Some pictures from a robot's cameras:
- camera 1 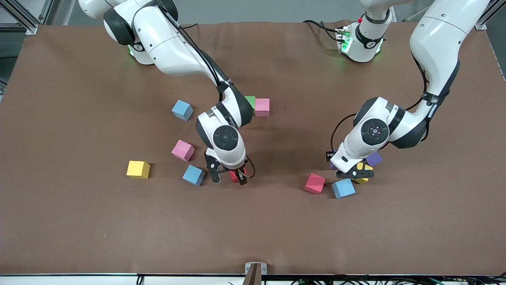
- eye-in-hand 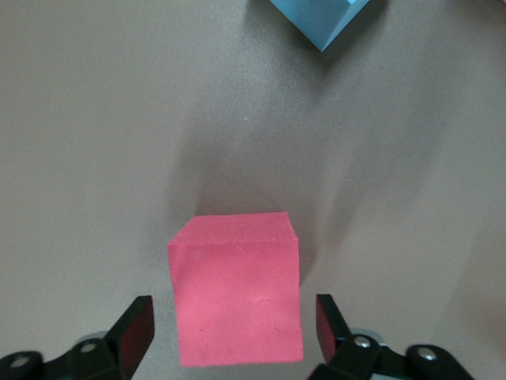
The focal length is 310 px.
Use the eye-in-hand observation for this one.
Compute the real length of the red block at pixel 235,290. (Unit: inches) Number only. 3.1
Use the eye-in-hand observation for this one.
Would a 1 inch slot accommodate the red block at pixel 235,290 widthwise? no
